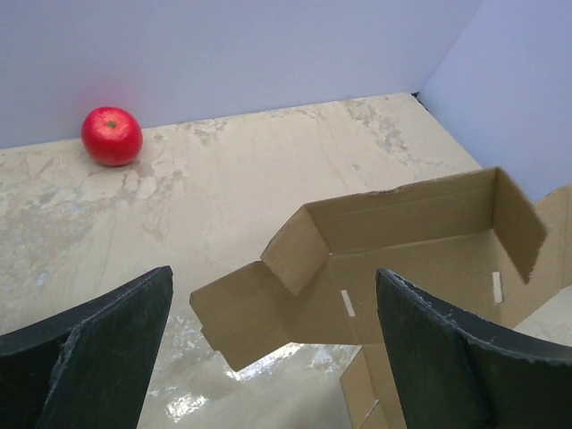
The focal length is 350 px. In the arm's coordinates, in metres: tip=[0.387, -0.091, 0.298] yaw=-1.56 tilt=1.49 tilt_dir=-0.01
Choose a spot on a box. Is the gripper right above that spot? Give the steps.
Box: at (467, 230)
Going straight down, the gripper lands at: (206, 397)
Offset right in the image ≈ 0.122 m
Offset up in the image ≈ 0.050 m
Image right, in the arm's axes = (cos(yaw), sin(yaw)) = (cos(-1.56), sin(-1.56)) = (0.011, -1.000)
Image up, in the arm's axes = (-sin(yaw), cos(yaw)) = (1.000, 0.011)
Move = offset right * image right + offset up * image up = 0.122 * (0.011, -1.000) + 0.050 * (1.000, 0.011) = (0.051, -0.121) m
Target = tip + move = (0.387, -0.091) + (0.051, -0.121) = (0.438, -0.212) m
Distance to move = sqrt(0.051^2 + (-0.121)^2) = 0.131 m
Lined up (within 0.02 m)? 0.131 >= 0.02, so no
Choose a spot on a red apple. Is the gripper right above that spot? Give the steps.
Red apple: at (112, 136)
Going straight down, the gripper lands at: (206, 397)
Offset right in the image ≈ -0.168 m
Offset up in the image ≈ 0.286 m
Image right, in the arm's axes = (cos(yaw), sin(yaw)) = (cos(-1.56), sin(-1.56)) = (0.011, -1.000)
Image up, in the arm's axes = (-sin(yaw), cos(yaw)) = (1.000, 0.011)
Move = offset right * image right + offset up * image up = -0.168 * (0.011, -1.000) + 0.286 * (1.000, 0.011) = (0.284, 0.171) m
Target = tip + move = (0.387, -0.091) + (0.284, 0.171) = (0.671, 0.080) m
Distance to move = sqrt(0.284^2 + 0.171^2) = 0.332 m
Lined up (within 0.02 m)? 0.332 >= 0.02, so no
